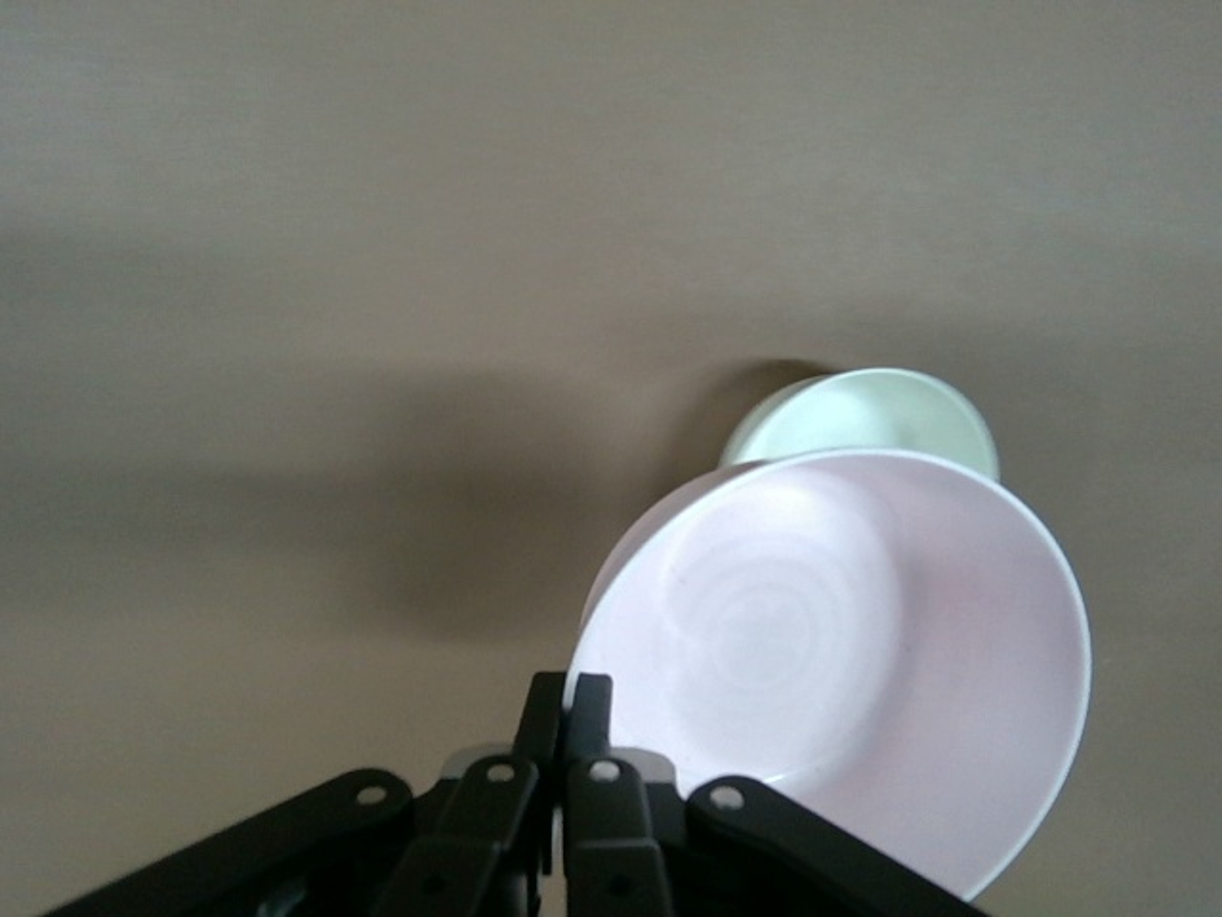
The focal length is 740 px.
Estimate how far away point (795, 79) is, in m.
0.286
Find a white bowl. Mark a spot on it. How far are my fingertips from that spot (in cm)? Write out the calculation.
Where the fingertips would meet: at (570, 746), depth ≈ 16.4 cm
White bowl: at (863, 409), depth ≈ 30.7 cm
Ahead = object depth - fingertip depth = 30.7 - 16.4 = 14.3 cm
Right of the fingertips ≈ 11.3 cm
Down from the fingertips ≈ -8.6 cm
Distance = sqrt(ahead^2 + right^2 + down^2) = sqrt(14.3^2 + 11.3^2 + (-8.6)^2) = 20.2 cm
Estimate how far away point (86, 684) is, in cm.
30.9
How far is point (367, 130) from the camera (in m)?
0.269
